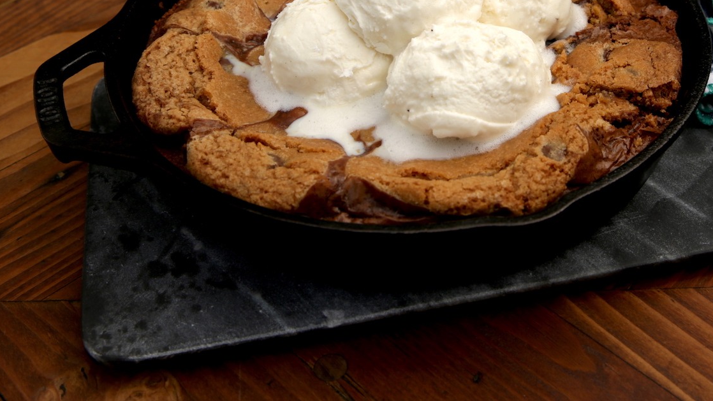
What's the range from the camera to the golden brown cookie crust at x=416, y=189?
Its depth is about 0.483 metres.

